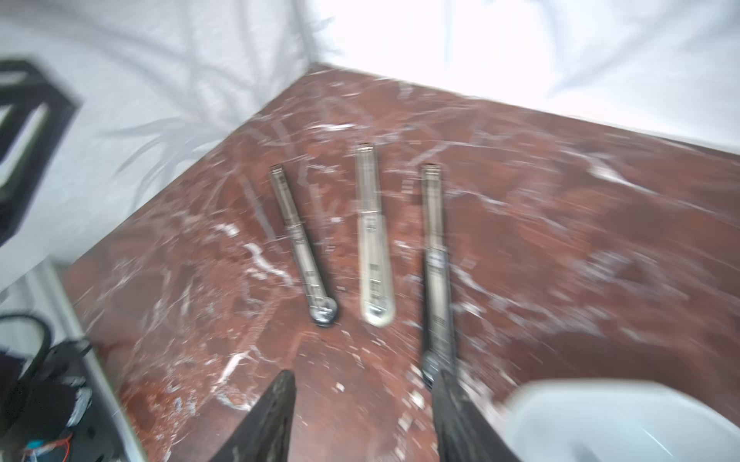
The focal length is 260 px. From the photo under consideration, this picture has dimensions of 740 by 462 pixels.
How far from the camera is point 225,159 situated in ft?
1.779

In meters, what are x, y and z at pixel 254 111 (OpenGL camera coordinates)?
(-0.250, 0.268, -0.620)

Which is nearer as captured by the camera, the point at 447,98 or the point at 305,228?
the point at 305,228

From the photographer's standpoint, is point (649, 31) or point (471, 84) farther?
point (471, 84)

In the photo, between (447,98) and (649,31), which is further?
(447,98)

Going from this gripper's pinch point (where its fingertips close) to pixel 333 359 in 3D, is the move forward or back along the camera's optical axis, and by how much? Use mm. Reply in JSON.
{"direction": "forward", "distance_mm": 211}

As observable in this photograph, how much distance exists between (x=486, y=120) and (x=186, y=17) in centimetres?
60.6

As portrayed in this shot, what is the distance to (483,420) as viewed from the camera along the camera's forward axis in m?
0.068

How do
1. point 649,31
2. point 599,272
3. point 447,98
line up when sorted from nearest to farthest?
point 599,272
point 649,31
point 447,98

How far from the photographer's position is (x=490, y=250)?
338 mm

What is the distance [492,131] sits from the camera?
1.466 feet

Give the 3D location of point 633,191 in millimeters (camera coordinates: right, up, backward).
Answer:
(362, 52, -345)

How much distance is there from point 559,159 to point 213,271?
54.9cm

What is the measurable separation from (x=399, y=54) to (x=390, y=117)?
0.192 meters

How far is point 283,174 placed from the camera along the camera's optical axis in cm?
48.3

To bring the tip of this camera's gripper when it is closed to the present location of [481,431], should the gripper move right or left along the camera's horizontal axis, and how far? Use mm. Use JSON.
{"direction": "right", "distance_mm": 31}

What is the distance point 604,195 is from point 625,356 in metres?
0.197

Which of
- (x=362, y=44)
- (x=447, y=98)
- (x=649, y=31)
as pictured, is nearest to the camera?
(x=649, y=31)

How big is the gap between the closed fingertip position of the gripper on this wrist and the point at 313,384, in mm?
235

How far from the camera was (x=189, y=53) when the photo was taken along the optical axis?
21.26 inches

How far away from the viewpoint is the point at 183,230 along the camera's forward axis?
1.500ft

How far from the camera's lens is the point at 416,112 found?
0.511 m

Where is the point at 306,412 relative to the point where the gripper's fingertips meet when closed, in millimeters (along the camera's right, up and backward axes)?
(-57, -132, -188)

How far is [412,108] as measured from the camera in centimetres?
51.7

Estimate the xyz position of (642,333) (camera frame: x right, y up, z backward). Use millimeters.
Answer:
(287, -96, -264)

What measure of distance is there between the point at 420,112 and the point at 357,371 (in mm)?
437

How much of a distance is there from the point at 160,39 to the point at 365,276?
57.6cm
